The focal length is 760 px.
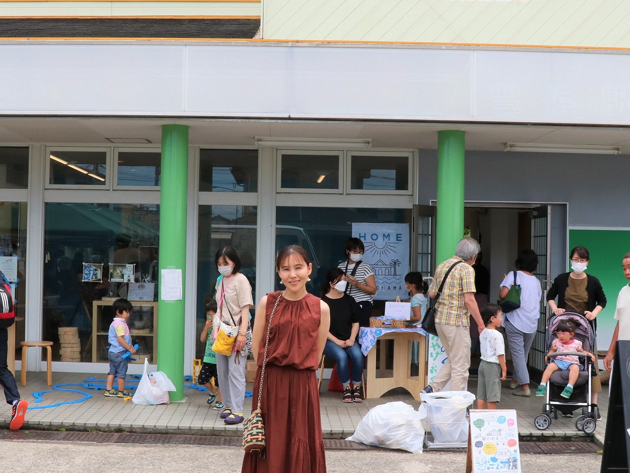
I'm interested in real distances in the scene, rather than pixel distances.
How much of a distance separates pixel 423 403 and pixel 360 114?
118 inches

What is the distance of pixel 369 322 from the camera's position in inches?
349

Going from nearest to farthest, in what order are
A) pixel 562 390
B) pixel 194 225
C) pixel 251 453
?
pixel 251 453 → pixel 562 390 → pixel 194 225

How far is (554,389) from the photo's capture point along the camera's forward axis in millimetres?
7784

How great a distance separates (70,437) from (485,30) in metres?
6.84

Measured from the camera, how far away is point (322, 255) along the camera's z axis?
996 centimetres

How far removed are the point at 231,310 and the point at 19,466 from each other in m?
2.34

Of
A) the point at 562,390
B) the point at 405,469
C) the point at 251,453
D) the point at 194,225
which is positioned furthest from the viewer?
the point at 194,225

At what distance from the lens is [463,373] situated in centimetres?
754

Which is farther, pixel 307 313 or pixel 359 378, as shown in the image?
pixel 359 378

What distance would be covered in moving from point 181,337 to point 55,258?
277 cm

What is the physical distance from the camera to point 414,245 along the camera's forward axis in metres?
9.76

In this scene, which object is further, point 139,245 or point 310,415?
point 139,245

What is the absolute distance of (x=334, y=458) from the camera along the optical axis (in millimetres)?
6606

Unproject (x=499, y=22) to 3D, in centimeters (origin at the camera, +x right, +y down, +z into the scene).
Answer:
(231, -270, 972)

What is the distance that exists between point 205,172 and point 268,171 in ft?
2.73

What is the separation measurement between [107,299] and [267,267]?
2.16 metres

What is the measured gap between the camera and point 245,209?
9.95m

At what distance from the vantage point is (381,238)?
9.97m

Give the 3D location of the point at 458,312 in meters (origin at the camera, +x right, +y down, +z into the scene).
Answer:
(1.39, 0.74, 7.50)

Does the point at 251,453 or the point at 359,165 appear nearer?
the point at 251,453

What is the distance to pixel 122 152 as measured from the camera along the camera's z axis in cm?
997

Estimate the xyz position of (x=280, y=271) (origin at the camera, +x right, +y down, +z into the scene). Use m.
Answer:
(-0.21, 0.21, 4.59)
